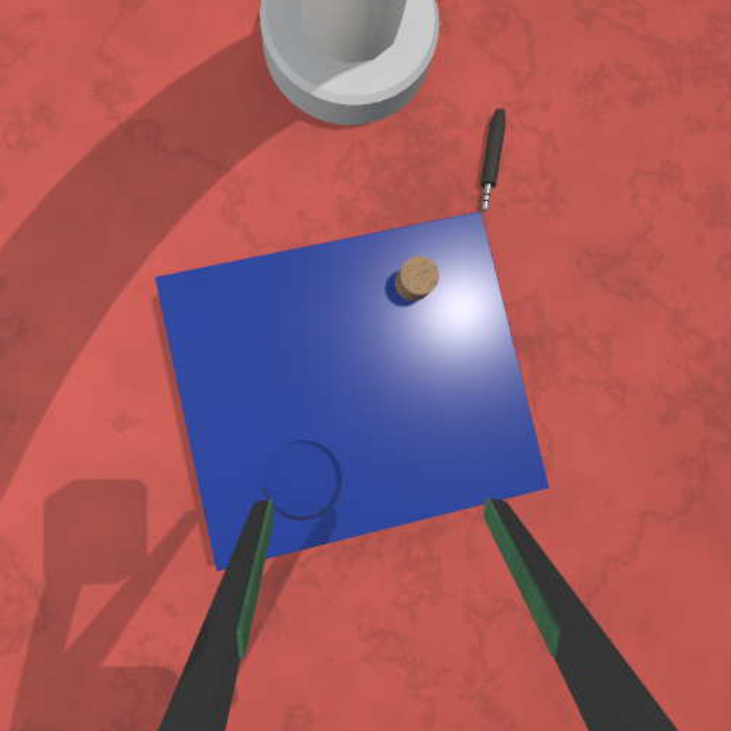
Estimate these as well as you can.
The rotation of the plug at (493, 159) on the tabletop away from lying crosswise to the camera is 80 deg.
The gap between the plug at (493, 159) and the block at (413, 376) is 0.012 metres.
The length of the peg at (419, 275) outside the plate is 0.014 metres.
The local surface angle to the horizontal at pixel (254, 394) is 0 deg.
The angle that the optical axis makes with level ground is 82 deg.
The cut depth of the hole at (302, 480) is 0.006 metres.
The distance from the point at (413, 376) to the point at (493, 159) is 0.124 metres.
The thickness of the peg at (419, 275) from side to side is 0.017 metres.
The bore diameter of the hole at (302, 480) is 0.036 metres.
